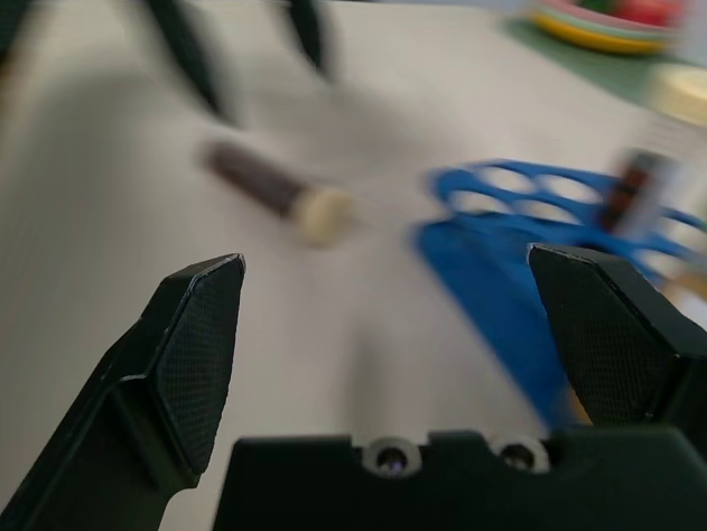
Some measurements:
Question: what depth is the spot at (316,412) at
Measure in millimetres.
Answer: 165 mm

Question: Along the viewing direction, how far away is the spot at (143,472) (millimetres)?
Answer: 62 mm

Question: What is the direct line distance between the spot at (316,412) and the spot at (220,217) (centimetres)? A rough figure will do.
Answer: 12 cm

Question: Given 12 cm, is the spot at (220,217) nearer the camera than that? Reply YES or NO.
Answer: NO

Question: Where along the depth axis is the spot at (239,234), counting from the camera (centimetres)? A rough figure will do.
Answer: 23 cm

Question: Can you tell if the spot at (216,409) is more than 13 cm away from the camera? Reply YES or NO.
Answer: NO

